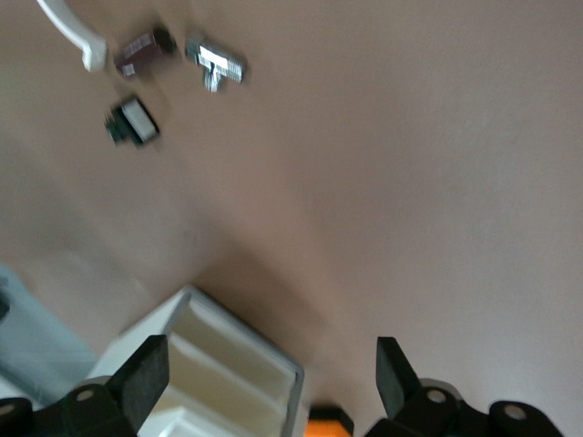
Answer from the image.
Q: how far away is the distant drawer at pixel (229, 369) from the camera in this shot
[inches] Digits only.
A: 22.8
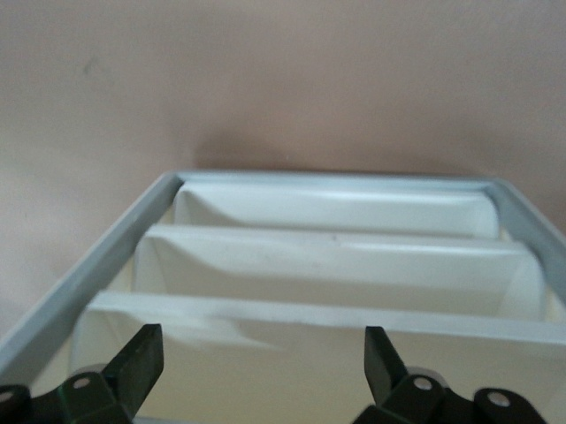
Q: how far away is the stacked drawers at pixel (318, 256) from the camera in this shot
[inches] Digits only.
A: 8.9
